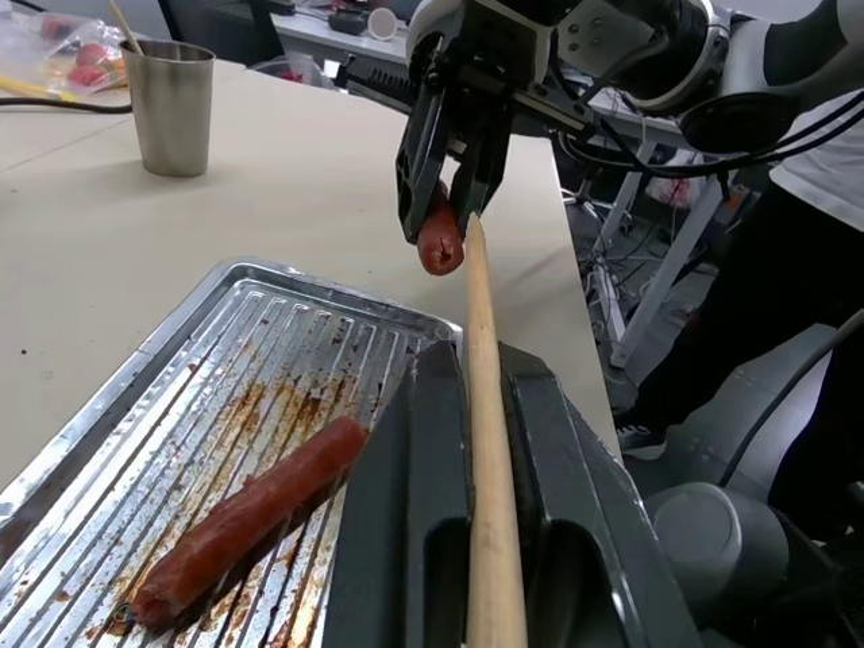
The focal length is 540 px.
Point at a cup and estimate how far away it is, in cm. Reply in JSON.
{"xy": [172, 77], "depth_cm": 37.5}
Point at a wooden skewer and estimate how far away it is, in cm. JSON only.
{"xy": [500, 540], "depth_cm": 5.8}
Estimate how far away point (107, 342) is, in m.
0.24
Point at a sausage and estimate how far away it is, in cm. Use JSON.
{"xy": [247, 516], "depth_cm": 17.4}
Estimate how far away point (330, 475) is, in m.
0.20
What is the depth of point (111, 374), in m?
0.23
